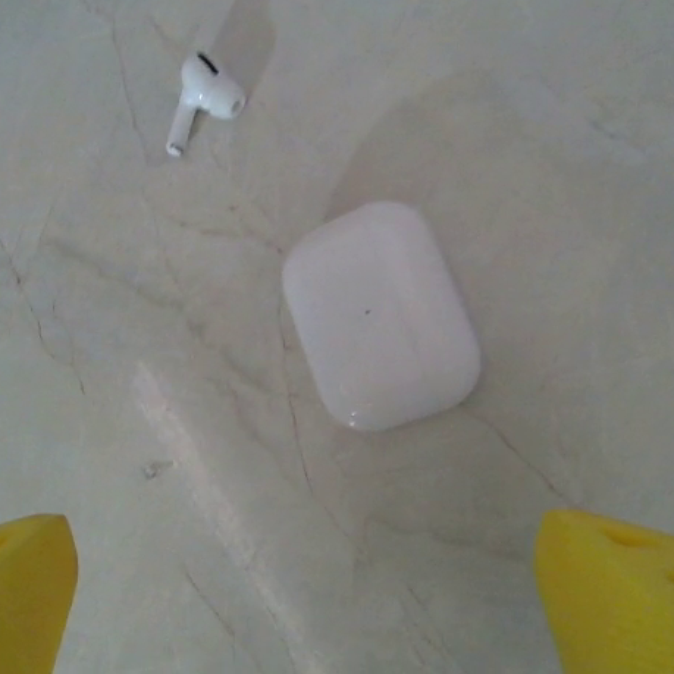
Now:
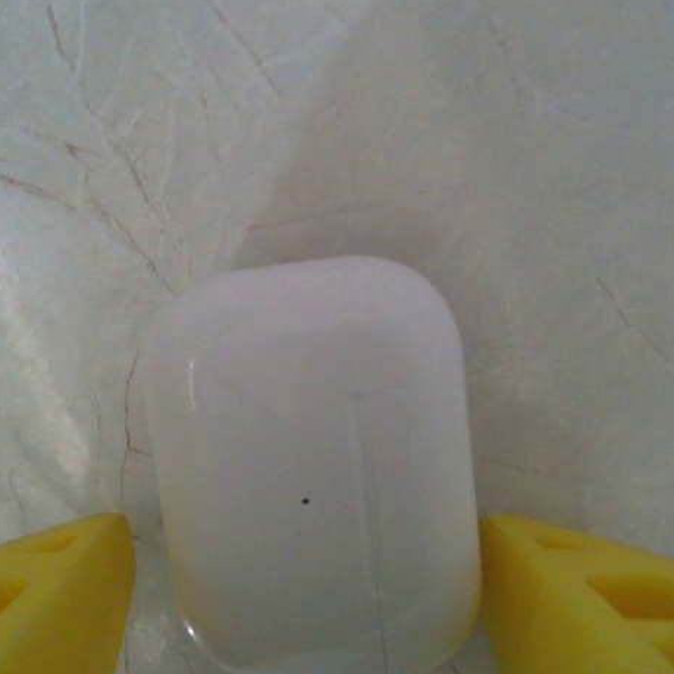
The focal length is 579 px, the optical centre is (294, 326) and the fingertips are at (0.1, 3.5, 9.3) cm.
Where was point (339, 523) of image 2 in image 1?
[385, 318]
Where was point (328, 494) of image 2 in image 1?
[378, 307]
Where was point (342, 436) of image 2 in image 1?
[376, 277]
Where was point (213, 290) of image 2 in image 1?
[304, 238]
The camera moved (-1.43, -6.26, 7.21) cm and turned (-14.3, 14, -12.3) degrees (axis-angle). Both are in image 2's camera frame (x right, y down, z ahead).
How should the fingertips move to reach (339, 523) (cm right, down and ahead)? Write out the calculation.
In image 1: (385, 318)
Lens distortion: small
Without the rotation = (385, 318) rotated by (14.3, -14, 12.3) degrees = (259, 176)
Disparity in y = 176 − 523 = -347 px
Pixels from centre = 176 − 326 = -150 px
Depth = (focal length × move down − pixels from centre × move ahead) ÷ disparity = (579 × (-6.26) − (-150) × 7.21) ÷ (-347) = (-3624.54 − (-1081.5)) ÷ (-347) = -2543.04 ÷ (-347) = 7.3 cm
Right of the camera = (x − centre x) × depth ÷ focal length = (339 − 294) × 7.3 ÷ 579 = 0.6 cm
Down from the camera = (y − centre y) × depth ÷ focal length = (523 − 326) × 7.3 ÷ 579 = 2.5 cm
Offset = (right, down, depth) − fingertips = (0.6, 2.5, 7.3) − (0.1, 3.5, 9.3) = (0.5, -1.0, -2.0) cm
If I closed now, would that point be between the fingertips? maybe
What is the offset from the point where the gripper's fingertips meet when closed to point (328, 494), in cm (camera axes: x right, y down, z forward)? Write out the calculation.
In image 1: (378, 307)
Lens distortion: small
Without the rotation = (378, 307) rotated by (14.3, -14, 12.3) degrees = (255, 163)
Disparity in y = 163 − 494 = -331 px
Pixels from centre = 163 − 326 = -163 px
Depth = (focal length × move down − pixels from centre × move ahead) ÷ disparity = (579 × (-6.26) − (-163) × 7.21) ÷ (-331) = (-3624.54 − (-1175.23)) ÷ (-331) = -2449.31 ÷ (-331) = 7.4 cm
Right of the camera = (x − centre x) × depth ÷ focal length = (328 − 294) × 7.4 ÷ 579 = 0.4 cm
Down from the camera = (y − centre y) × depth ÷ focal length = (494 − 326) × 7.4 ÷ 579 = 2.1 cm
Offset = (right, down, depth) − fingertips = (0.4, 2.1, 7.4) − (0.1, 3.5, 9.3) = (0.3, -1.4, -1.9) cm
If I closed now, would that point be between the fingertips? no
